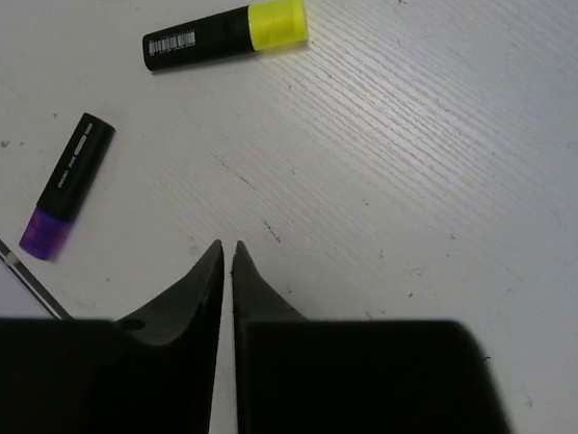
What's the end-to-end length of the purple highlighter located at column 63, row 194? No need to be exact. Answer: About 4 in
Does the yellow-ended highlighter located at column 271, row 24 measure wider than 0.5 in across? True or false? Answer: True
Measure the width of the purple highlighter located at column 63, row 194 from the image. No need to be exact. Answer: About 1 in
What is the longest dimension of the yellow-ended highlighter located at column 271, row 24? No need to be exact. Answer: About 4 in
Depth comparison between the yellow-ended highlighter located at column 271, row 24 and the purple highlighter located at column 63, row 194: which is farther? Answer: The purple highlighter
